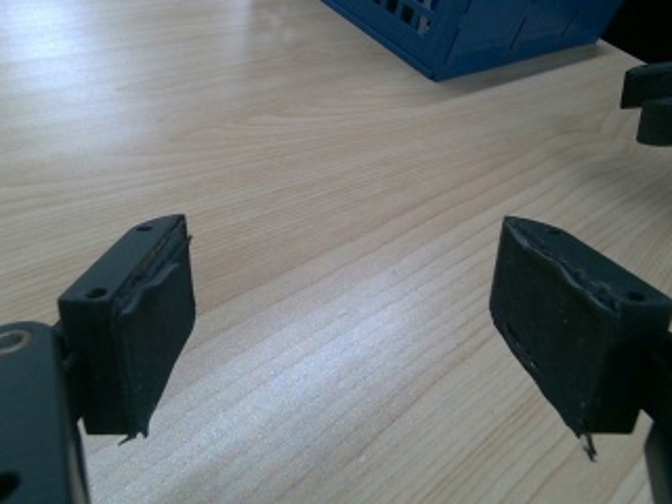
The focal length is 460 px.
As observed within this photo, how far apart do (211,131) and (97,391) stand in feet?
0.662

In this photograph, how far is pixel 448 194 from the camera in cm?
25.9

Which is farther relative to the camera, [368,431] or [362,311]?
[362,311]

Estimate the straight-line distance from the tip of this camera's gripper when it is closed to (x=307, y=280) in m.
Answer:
0.093

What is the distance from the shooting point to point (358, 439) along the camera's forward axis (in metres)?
0.158

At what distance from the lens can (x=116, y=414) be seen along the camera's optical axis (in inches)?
2.92

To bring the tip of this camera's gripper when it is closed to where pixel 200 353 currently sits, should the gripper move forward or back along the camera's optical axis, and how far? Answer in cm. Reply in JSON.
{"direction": "forward", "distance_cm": 5.8}

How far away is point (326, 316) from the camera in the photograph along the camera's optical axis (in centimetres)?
18.9

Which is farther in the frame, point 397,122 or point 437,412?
point 397,122

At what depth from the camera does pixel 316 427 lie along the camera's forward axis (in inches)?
6.22

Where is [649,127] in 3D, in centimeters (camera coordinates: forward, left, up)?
(26.3, -17.6, 7.0)

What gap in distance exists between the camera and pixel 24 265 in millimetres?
173

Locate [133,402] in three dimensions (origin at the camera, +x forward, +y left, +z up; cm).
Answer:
(7.4, 3.4, -2.5)

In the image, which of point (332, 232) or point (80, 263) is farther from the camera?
point (332, 232)

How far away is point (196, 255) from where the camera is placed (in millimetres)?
195

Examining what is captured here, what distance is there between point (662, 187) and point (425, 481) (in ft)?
0.889

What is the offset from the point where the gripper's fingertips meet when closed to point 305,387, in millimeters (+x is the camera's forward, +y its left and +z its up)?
(59, 11, -54)

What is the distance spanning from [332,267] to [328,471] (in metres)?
0.086

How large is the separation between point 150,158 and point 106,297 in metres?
0.177

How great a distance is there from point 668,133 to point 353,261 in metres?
0.194

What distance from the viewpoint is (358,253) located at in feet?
0.706

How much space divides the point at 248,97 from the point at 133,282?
227 millimetres

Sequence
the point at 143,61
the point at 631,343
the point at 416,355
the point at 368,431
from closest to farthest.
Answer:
the point at 631,343
the point at 368,431
the point at 416,355
the point at 143,61

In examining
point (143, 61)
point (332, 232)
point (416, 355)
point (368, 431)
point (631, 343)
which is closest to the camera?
point (631, 343)

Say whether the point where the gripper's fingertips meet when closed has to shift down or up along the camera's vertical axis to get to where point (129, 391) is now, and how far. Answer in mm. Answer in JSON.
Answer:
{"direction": "down", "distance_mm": 28}

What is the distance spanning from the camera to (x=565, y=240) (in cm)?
9.4

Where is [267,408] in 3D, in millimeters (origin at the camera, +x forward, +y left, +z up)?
(159, 24, -55)
